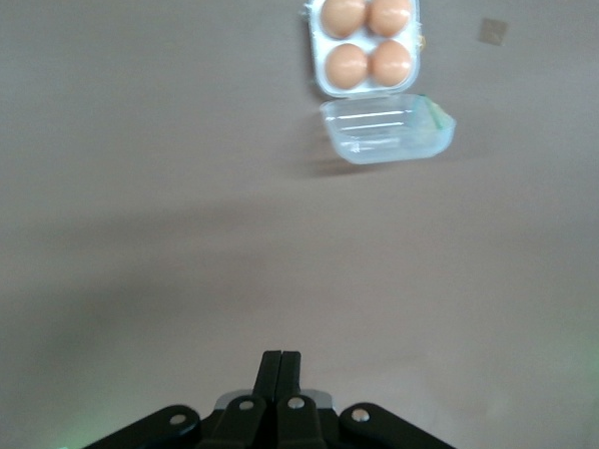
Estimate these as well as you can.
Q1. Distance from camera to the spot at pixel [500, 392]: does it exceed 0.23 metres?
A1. Yes.

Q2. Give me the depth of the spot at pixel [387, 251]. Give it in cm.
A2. 46.8 centimetres.

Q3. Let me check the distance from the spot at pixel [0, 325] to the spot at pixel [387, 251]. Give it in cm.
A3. 46.5 centimetres.

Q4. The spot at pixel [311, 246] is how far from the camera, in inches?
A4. 18.1 inches.

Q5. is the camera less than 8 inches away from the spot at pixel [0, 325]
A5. No.

